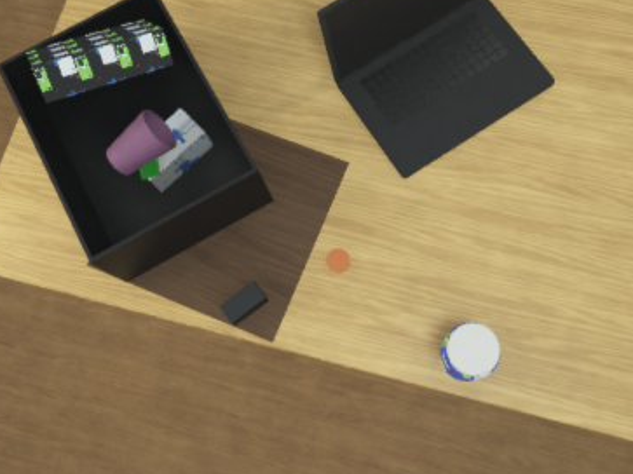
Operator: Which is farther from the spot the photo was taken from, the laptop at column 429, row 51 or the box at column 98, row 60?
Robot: laptop
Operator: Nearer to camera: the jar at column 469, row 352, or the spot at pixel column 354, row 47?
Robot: jar at column 469, row 352
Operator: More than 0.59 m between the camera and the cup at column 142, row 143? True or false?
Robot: true
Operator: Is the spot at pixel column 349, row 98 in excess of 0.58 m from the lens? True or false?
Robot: true
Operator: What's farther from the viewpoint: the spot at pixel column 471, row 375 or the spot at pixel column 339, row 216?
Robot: spot at pixel column 339, row 216
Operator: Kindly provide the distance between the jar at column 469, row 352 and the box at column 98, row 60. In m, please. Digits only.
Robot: 0.74
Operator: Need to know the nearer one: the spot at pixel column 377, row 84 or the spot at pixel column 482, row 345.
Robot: spot at pixel column 482, row 345
